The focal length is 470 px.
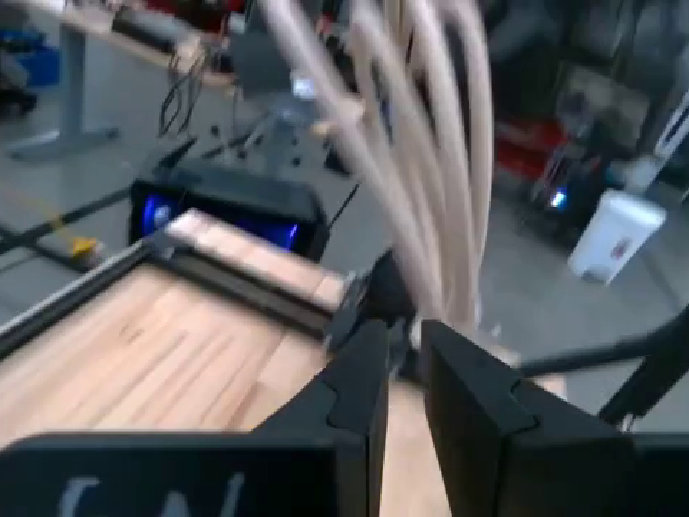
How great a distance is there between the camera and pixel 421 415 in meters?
0.650

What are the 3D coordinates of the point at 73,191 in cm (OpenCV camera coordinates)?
(-134.1, -33.1, 235.6)

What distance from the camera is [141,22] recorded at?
2.009 meters

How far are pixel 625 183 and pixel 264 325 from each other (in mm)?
3969

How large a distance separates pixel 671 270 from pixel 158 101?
4752 millimetres

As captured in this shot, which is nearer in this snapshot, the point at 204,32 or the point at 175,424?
the point at 175,424

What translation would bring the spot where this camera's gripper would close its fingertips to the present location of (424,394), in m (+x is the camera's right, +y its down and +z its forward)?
(0.105, 0.182, 0.578)

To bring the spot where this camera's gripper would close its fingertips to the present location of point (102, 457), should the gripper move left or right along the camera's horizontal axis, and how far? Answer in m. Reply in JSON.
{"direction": "left", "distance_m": 0.033}

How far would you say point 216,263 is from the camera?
2.501 feet

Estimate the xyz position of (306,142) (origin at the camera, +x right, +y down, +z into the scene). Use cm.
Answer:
(-29.9, -92.3, 374.2)

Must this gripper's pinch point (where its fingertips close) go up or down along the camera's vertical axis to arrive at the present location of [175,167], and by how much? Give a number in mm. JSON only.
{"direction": "up", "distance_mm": 286}

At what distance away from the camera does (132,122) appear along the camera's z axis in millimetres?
3212

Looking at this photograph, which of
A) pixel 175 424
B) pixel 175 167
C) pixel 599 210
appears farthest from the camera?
pixel 599 210

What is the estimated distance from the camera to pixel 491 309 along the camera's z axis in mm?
2694

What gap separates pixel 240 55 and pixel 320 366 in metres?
1.531

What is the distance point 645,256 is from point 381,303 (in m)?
4.637

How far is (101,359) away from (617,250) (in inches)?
142.22

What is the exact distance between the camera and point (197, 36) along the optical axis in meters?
2.181

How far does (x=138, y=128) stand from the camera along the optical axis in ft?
10.365

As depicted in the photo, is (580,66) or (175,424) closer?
(580,66)

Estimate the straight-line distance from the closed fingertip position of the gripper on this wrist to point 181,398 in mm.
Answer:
514

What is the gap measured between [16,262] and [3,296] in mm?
209

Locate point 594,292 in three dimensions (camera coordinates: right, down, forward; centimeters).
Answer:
(185.2, 25.0, 333.8)

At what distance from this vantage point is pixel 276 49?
201.9cm

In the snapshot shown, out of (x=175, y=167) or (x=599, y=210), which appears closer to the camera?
(x=175, y=167)

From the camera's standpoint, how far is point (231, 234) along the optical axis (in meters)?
0.864

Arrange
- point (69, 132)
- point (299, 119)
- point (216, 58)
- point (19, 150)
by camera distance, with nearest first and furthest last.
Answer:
point (299, 119) < point (216, 58) < point (19, 150) < point (69, 132)
